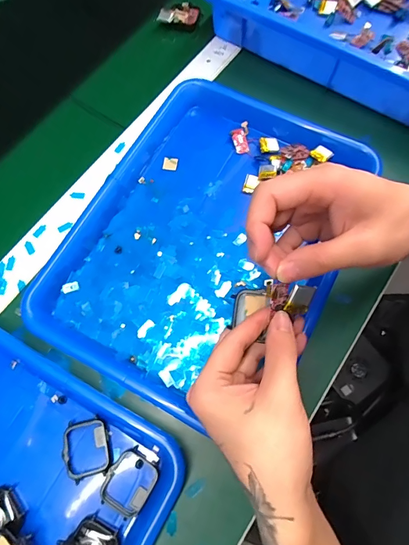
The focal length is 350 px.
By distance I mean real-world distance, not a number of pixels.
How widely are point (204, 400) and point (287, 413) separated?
2.01 inches

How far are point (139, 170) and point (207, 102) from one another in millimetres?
115

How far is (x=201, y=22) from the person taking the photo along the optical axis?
1.537 ft

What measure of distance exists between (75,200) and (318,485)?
42.1 centimetres

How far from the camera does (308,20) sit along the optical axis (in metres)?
0.459

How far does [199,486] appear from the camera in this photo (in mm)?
298

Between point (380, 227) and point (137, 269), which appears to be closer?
point (380, 227)

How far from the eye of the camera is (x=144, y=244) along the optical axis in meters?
0.368

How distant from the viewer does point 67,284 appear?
0.350 metres

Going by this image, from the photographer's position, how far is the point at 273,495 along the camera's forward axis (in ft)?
0.675

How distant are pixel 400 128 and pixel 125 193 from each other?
0.328m

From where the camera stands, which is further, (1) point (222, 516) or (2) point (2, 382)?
(2) point (2, 382)

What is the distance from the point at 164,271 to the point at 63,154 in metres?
0.397

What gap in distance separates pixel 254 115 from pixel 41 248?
279mm

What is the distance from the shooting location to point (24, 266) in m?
0.365

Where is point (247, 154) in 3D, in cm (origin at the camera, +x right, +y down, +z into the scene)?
(4.9, -13.5, 39.9)

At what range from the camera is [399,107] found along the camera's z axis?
0.390 meters

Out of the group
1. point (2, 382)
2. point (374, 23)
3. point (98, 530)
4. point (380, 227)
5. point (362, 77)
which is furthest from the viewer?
point (374, 23)

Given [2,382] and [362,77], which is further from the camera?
[362,77]

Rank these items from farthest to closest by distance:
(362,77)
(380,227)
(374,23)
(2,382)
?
1. (374,23)
2. (362,77)
3. (2,382)
4. (380,227)

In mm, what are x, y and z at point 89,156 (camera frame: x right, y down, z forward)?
(-206, -208, 624)

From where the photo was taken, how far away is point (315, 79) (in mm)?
430

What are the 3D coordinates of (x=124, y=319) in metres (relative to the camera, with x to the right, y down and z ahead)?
(-0.077, 0.046, 0.339)
